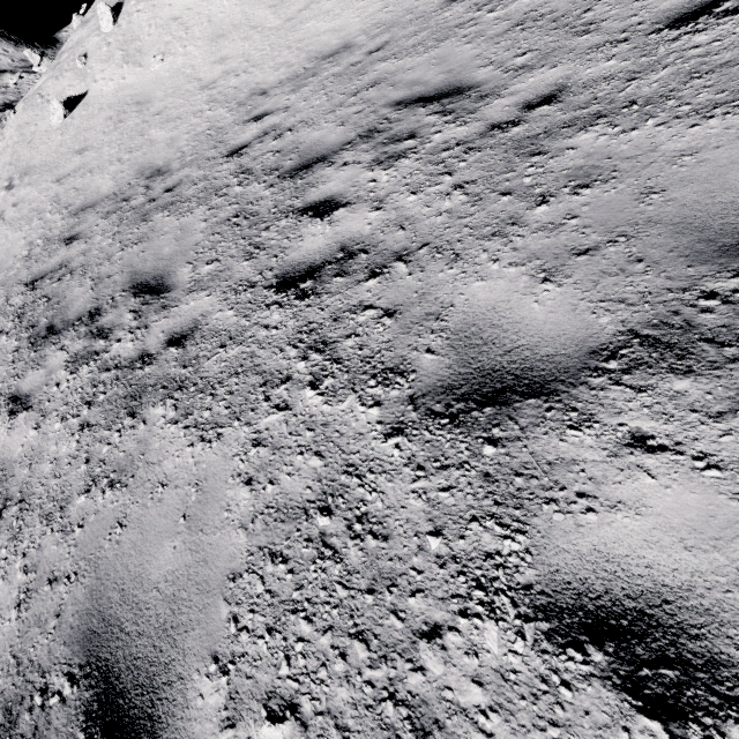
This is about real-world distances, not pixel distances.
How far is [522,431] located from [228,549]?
5.84ft

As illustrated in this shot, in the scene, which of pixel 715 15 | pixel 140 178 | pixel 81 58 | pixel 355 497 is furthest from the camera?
pixel 81 58

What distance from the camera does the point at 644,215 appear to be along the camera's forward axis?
221 cm

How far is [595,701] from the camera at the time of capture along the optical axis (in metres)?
1.24

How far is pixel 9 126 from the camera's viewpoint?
12758 millimetres

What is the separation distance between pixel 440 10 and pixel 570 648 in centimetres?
806

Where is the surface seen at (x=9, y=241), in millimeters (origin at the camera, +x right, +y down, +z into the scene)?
(-7803, -2768, 8016)

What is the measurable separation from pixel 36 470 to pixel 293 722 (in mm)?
3390

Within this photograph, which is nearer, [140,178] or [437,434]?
[437,434]

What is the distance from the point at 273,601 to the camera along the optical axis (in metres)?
1.88

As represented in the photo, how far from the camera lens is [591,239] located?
2277mm

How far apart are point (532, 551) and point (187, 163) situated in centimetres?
802

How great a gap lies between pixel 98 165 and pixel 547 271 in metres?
10.3

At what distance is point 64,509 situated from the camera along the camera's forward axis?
2.95 meters

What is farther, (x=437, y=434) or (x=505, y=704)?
(x=437, y=434)

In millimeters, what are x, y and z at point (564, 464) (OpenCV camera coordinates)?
(876, 429, 1664)

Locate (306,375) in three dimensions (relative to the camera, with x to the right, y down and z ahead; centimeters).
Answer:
(-46, 5, 271)

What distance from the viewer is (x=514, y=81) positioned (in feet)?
12.4

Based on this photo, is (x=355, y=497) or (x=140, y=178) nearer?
(x=355, y=497)

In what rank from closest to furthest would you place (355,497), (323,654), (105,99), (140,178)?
1. (323,654)
2. (355,497)
3. (140,178)
4. (105,99)

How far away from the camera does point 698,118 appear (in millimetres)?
2480

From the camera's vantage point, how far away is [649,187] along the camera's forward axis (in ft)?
7.60

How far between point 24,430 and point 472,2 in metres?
8.06
